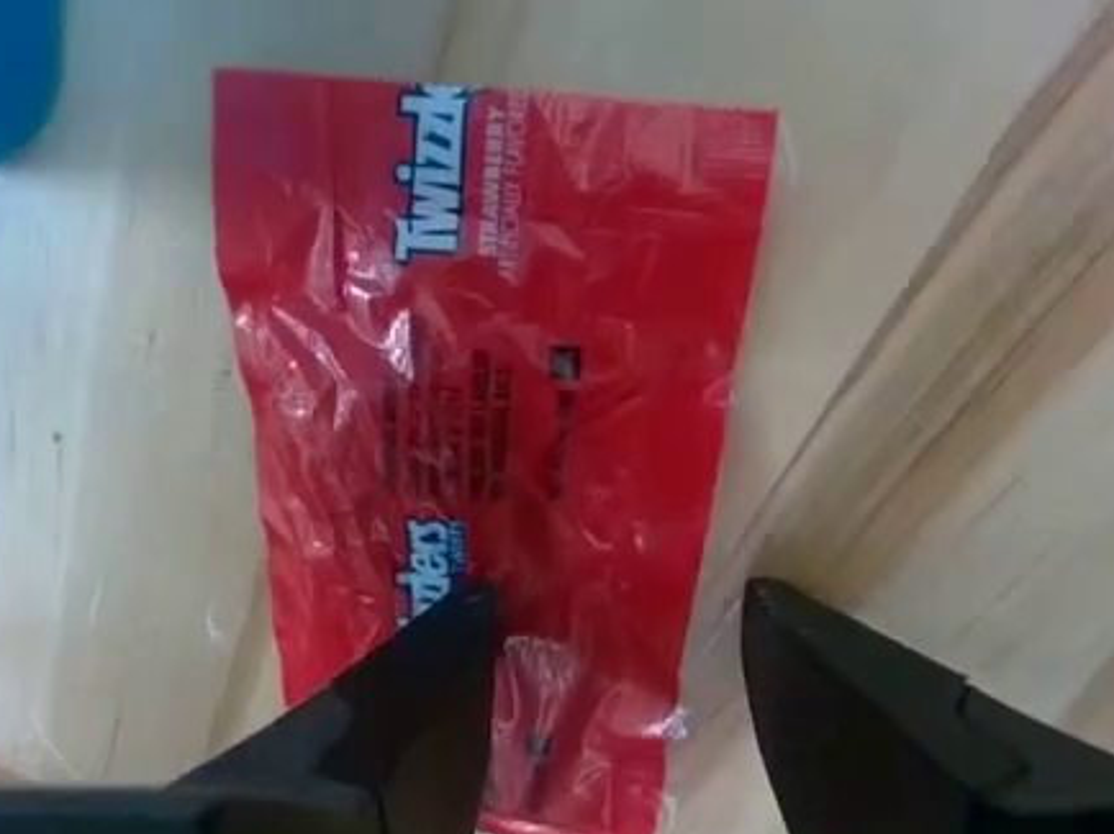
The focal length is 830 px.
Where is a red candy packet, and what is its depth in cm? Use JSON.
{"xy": [491, 239], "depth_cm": 8.8}
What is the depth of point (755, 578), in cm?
10.3
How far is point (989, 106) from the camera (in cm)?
7.5
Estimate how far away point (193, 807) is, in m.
0.04
